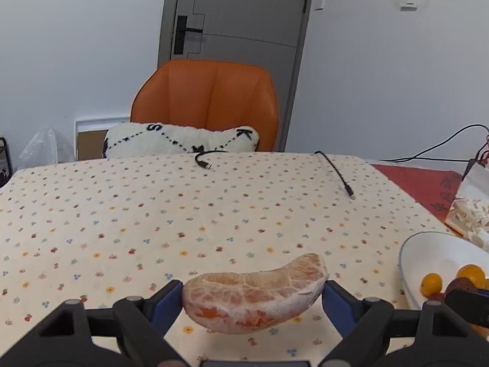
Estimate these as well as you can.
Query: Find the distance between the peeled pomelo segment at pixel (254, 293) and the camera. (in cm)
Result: 13.1 centimeters
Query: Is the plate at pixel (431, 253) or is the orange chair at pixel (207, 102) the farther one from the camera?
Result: the orange chair
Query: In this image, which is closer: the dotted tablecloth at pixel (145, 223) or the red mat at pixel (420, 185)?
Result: the dotted tablecloth
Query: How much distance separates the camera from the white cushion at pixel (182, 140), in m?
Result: 0.779 meters
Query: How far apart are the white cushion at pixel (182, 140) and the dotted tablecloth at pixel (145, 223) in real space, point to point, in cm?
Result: 54.0 centimeters
